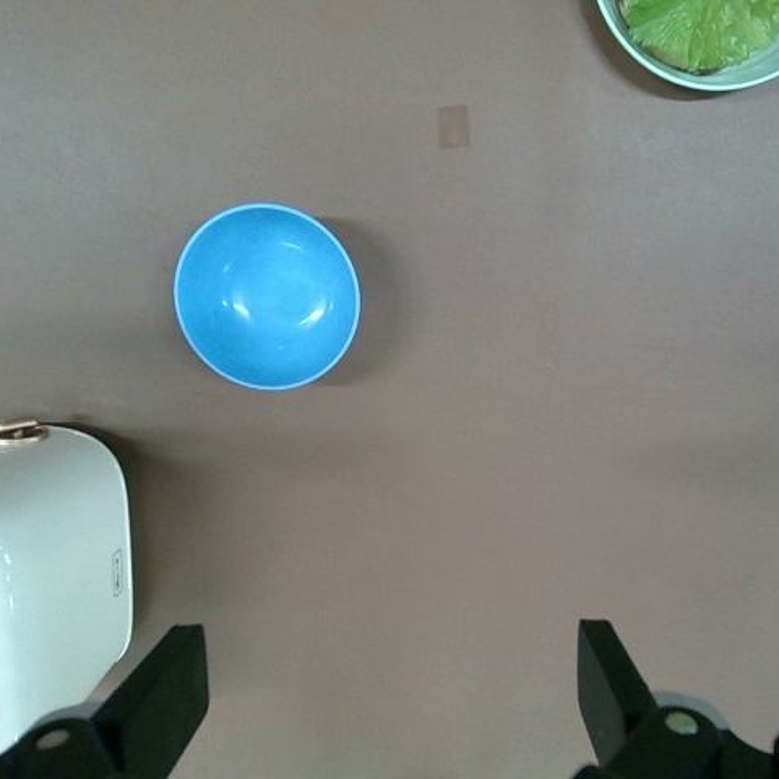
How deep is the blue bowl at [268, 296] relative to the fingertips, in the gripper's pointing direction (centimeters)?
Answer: 34.1
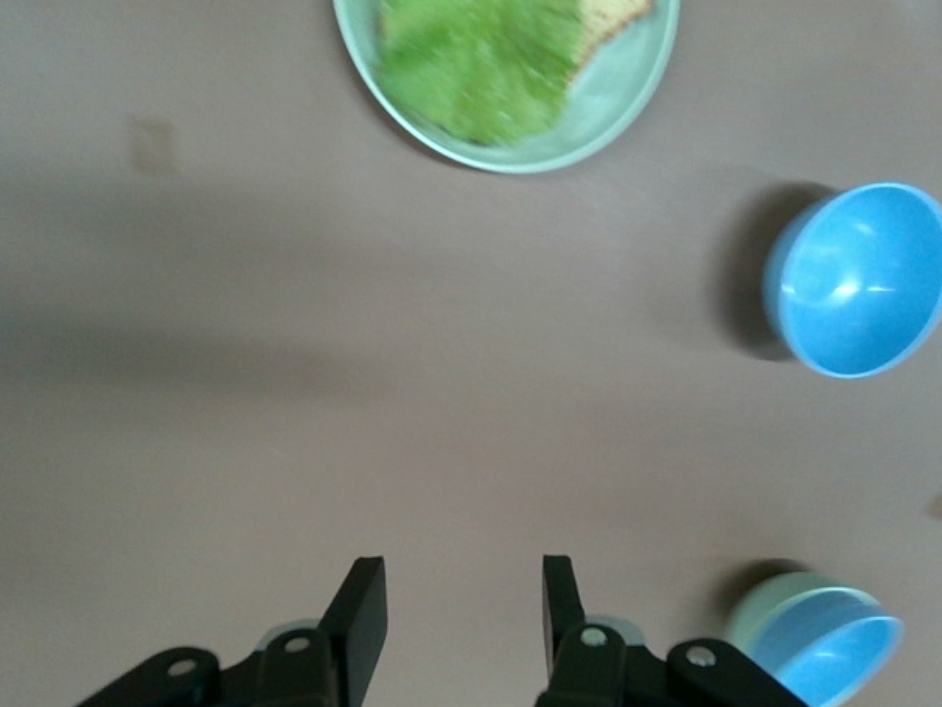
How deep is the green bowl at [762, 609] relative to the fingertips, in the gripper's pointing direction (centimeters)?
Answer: 30.7
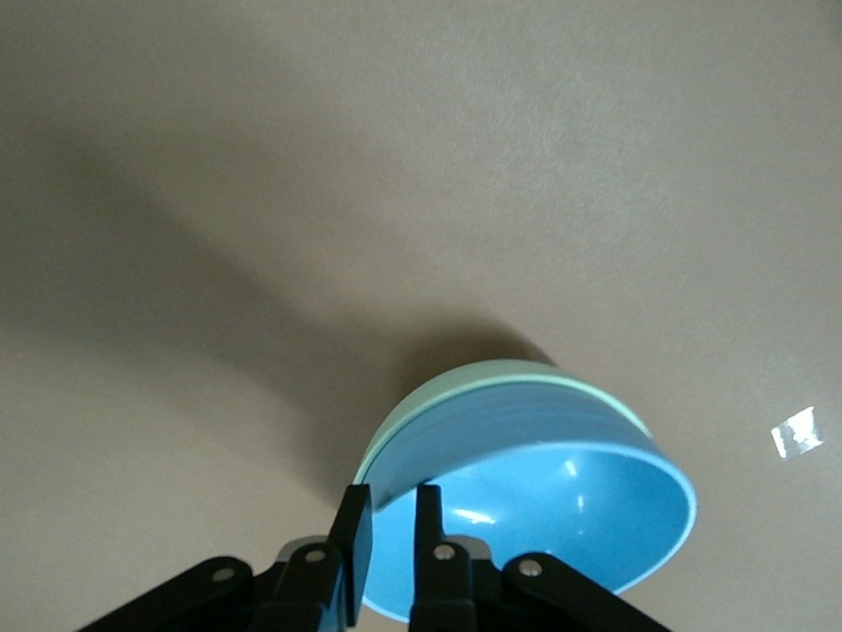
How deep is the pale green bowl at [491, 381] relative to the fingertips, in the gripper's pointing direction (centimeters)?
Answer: 2.5
